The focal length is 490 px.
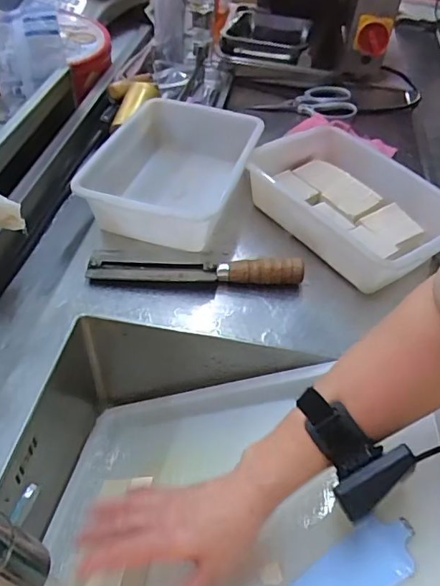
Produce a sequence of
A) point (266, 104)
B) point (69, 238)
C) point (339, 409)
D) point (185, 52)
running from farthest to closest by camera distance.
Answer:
1. point (185, 52)
2. point (266, 104)
3. point (69, 238)
4. point (339, 409)

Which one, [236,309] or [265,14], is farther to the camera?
[265,14]

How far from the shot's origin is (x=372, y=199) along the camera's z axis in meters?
0.708

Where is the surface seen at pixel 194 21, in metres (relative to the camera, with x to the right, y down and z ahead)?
(-0.053, -0.567, 1.026)

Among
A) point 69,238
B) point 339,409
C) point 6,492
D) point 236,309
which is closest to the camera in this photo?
point 339,409

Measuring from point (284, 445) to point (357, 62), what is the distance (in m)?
0.904

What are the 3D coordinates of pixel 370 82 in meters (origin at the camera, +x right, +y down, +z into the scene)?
(0.329, -0.463, 1.069)

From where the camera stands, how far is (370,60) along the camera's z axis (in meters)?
1.029

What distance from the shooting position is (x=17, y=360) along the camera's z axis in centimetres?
51.6

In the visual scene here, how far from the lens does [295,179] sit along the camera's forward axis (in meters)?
0.729

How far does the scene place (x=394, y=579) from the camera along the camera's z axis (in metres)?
0.380

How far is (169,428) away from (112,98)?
563 millimetres

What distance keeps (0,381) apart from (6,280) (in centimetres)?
15.7

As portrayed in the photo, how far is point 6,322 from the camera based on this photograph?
54.9 cm

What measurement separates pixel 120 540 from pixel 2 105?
743 millimetres

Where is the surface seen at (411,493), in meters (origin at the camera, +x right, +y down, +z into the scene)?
(0.165, 0.173, 0.415)

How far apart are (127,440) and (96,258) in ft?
0.783

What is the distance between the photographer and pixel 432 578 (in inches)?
14.54

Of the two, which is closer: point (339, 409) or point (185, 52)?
point (339, 409)

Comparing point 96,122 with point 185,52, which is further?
point 185,52

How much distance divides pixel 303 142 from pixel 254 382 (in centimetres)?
38.9

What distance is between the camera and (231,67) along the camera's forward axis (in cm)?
99.2

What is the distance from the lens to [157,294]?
0.597 meters
